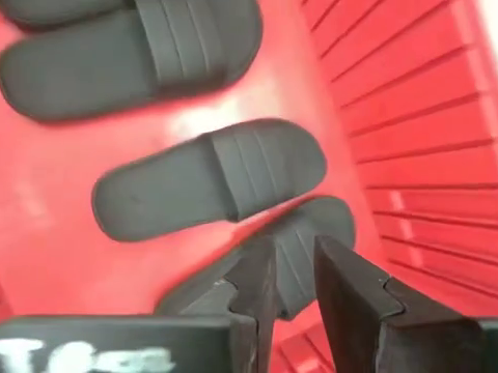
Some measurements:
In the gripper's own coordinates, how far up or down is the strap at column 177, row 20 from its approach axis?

Move the gripper 9.2 cm up.

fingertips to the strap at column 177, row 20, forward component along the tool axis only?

Roughly 24.4 cm ahead of the tips.

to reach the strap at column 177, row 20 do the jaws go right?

nope

